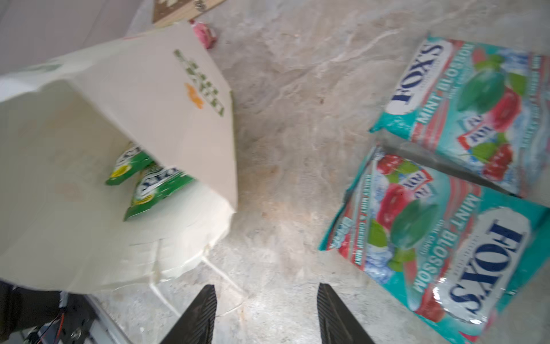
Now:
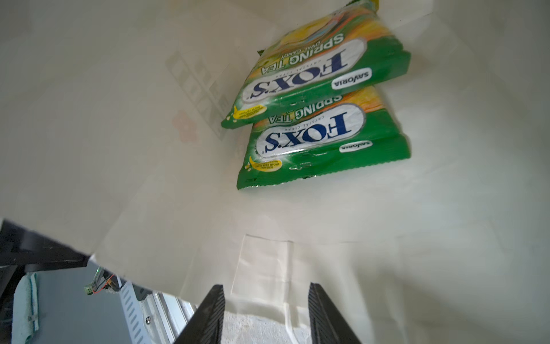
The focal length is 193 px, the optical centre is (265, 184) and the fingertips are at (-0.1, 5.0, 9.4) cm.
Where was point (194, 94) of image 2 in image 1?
[79, 170]
